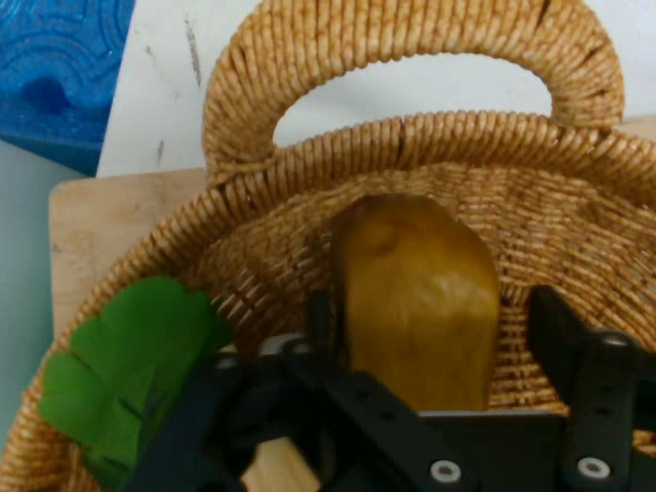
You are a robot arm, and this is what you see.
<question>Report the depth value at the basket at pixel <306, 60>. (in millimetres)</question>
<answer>136</answer>
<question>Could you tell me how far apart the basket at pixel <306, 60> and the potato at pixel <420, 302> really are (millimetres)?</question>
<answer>80</answer>
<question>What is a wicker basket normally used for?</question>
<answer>It is normally used for holding or carrying things.</answer>
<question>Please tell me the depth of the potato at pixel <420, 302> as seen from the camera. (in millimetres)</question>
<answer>181</answer>
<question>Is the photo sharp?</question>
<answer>No, it looks somewhat soft and grainy.</answer>
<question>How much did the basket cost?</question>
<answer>Can't tell from the photo.</answer>
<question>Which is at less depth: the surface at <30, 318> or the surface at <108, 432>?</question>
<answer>surface at <108, 432></answer>
